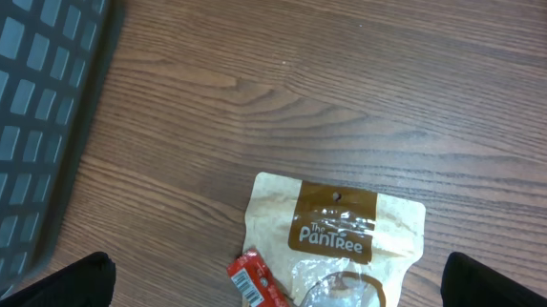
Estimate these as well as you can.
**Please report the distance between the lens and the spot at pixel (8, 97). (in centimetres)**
22.2 cm.

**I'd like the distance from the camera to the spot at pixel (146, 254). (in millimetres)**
308 mm.

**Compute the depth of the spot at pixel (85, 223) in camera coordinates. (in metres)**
0.322 m.

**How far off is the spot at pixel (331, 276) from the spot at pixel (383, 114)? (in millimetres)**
153 mm.

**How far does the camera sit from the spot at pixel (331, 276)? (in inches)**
10.2 in.

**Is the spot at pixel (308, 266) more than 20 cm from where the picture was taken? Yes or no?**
Yes.

